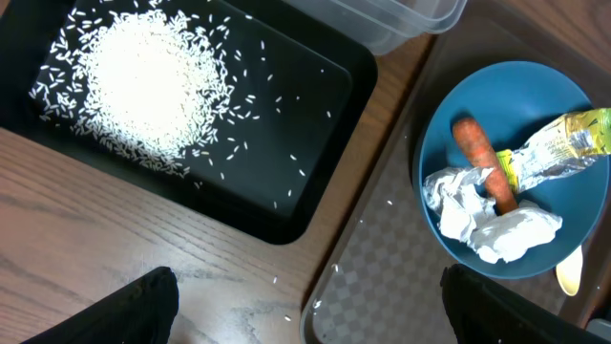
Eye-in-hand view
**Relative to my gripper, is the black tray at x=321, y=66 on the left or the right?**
right

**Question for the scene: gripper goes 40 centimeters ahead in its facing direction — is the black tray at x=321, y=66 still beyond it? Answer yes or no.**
no

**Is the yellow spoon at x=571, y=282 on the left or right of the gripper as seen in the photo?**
right

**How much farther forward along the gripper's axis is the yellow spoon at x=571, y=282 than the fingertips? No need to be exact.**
0.19 meters

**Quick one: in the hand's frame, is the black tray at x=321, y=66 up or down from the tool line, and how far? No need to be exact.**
up by 0.03 meters

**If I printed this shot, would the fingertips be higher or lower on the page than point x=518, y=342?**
higher

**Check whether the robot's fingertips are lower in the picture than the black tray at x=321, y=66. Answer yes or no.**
yes

